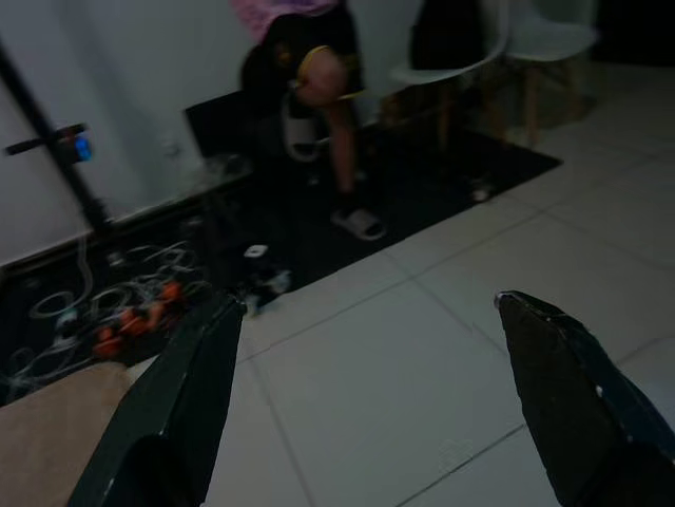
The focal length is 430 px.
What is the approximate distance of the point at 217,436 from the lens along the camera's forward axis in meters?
0.083

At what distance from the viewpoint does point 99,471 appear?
0.060m

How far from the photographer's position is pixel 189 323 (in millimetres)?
89

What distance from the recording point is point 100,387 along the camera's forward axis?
0.283 m

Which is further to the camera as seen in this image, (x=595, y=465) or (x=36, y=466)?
(x=36, y=466)

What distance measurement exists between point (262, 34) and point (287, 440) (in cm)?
105.4

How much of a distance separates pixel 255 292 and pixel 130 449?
1316mm

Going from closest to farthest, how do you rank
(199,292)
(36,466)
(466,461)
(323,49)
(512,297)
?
(512,297), (36,466), (466,461), (323,49), (199,292)

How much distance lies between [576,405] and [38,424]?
1.033ft

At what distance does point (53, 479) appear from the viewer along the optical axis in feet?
0.780

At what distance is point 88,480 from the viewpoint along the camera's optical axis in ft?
0.197

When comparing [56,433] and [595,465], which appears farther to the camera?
[56,433]

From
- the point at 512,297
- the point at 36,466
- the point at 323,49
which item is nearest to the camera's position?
the point at 512,297

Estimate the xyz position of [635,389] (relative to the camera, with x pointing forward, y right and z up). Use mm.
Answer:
(71, 49, -23)

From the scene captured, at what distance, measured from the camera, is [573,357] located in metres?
0.077

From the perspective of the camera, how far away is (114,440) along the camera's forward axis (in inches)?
2.53

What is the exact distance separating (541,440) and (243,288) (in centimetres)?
130.6

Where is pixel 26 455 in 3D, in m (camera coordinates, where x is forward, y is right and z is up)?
(0.254, -0.186, -0.119)

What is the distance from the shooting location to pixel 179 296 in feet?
4.586

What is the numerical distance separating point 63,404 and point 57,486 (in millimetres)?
61

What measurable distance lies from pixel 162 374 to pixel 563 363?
7.3cm

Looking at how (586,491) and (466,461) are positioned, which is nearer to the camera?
(586,491)

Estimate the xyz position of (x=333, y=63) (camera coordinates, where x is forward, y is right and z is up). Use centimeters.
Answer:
(108.4, -1.8, 48.2)
